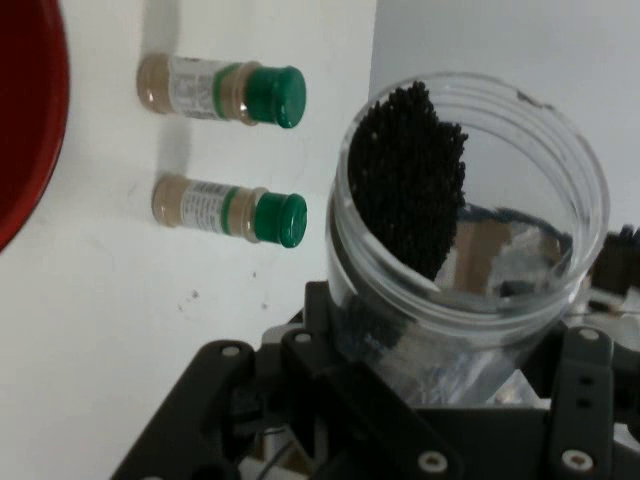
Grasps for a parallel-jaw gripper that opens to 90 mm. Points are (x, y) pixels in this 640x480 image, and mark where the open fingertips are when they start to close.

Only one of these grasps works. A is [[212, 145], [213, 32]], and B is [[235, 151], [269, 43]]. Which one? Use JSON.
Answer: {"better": "B", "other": "misses"}

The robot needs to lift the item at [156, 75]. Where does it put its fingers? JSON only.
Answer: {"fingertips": [[247, 144], [253, 42]]}

